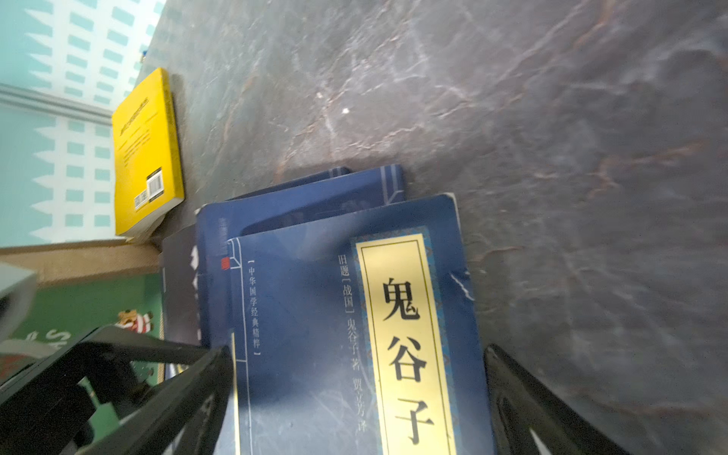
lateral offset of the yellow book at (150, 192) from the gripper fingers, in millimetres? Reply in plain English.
To line the gripper up with the yellow book at (150, 192), it needs to move 296 millimetres left.
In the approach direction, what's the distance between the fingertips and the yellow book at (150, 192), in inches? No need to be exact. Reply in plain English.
In the pointing direction, the distance still to close between the jaws and the yellow book at (150, 192) is 11 inches.
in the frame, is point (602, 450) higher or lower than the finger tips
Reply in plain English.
Point (602, 450) is lower in the frame.
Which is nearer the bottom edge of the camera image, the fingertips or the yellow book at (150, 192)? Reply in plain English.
The fingertips are closer to the bottom edge than the yellow book at (150, 192).
